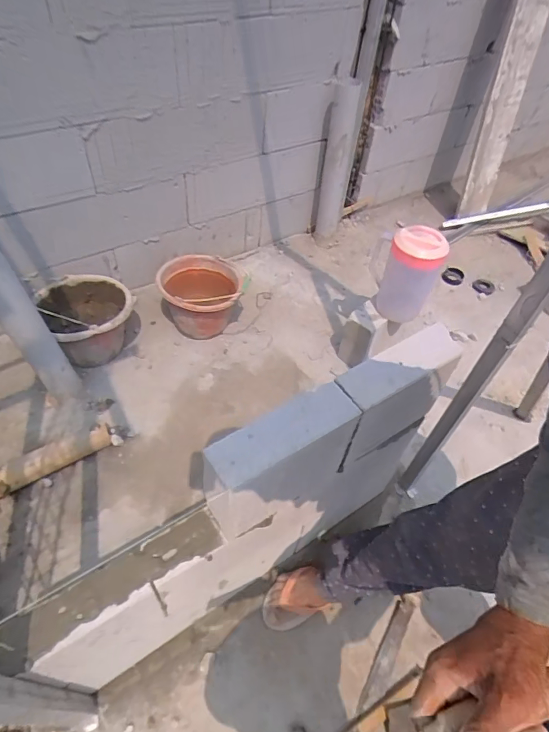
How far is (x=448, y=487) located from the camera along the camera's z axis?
127.6 centimetres

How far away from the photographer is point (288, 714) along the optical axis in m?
0.932

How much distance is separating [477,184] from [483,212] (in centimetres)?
17.4

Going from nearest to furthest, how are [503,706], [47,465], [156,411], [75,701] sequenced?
[503,706] → [75,701] → [47,465] → [156,411]

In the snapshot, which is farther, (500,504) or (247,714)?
(247,714)

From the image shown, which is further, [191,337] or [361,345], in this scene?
[191,337]

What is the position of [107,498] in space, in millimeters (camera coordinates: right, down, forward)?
(-451, 358, 1205)

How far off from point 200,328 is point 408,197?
60.92 inches

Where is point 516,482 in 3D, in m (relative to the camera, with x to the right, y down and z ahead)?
(0.314, 0.151, 0.580)

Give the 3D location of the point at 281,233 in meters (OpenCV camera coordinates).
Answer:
(0.033, -0.615, 2.069)

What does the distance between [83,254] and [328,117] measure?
1088mm

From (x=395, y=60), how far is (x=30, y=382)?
6.014 ft

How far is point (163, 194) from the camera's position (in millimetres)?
1575

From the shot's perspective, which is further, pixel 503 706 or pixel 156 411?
pixel 156 411

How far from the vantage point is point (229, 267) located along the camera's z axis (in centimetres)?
165.3

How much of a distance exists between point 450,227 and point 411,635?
191.8 centimetres

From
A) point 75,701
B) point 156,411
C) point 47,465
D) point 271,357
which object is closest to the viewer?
point 75,701

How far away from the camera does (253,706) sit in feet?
3.078

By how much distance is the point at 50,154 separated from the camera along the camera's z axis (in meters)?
1.235

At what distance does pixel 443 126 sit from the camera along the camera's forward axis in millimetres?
2296

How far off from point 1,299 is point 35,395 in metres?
0.437

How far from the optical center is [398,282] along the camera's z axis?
143.1cm

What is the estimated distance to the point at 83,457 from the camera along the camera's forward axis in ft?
4.117
